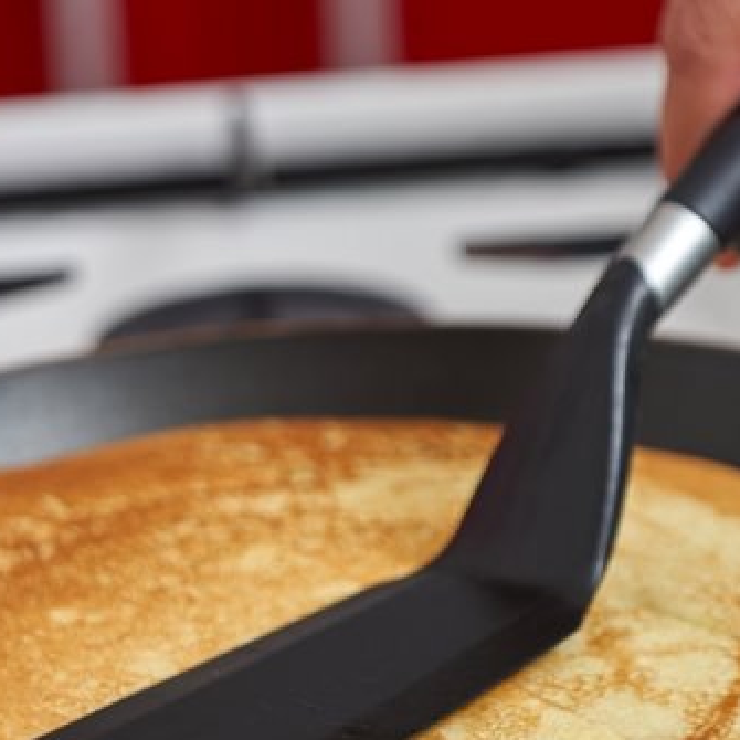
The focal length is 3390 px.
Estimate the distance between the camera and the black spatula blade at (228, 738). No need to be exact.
The black spatula blade at (228, 738) lies at roughly 507 mm from the camera.

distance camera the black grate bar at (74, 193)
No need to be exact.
Along the camera's viewing axis, the black grate bar at (74, 193) is 801 mm out.

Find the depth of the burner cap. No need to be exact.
The burner cap has a depth from the camera of 732 mm.

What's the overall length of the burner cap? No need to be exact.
Based on the photo, the length of the burner cap is estimated at 67 mm.

